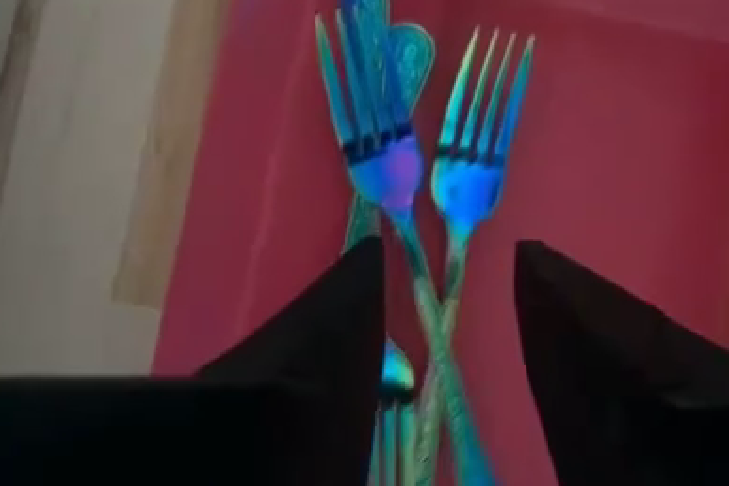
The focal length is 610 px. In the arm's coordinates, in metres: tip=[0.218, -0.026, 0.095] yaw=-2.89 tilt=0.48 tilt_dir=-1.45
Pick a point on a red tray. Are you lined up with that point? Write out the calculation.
Red tray: pixel (652, 106)
Spot straight below the gripper: (418, 260)
Error right in the image ≈ 0.088 m
Error up in the image ≈ 0.057 m
Image right, in the arm's axes = (cos(yaw), sin(yaw)) = (cos(-2.89), sin(-2.89)) = (-0.969, -0.249)
Image up, in the arm's axes = (-sin(yaw), cos(yaw)) = (0.249, -0.969)
Move = error right × image right + error up × image up = 0.088 × (-0.969, -0.249) + 0.057 × (0.249, -0.969) = (-0.071, -0.077) m
New position = tip + move = (0.218, -0.026) + (-0.071, -0.077) = (0.147, -0.103) m
Distance to move = √((-0.071)² + (-0.077)²) = 0.105 m
Lined up (within 0.02 m)? 0.105 ≥ 0.02, so no
